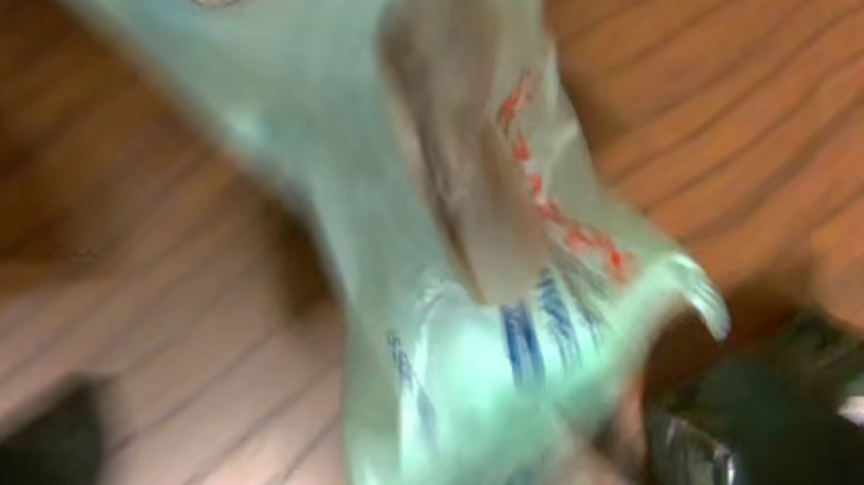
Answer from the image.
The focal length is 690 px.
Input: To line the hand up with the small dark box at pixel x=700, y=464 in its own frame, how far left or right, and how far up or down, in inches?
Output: The gripper should go 2.9 in right and 2.5 in down.
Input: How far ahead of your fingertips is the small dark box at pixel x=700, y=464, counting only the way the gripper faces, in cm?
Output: The small dark box at pixel x=700, y=464: 5.0 cm.
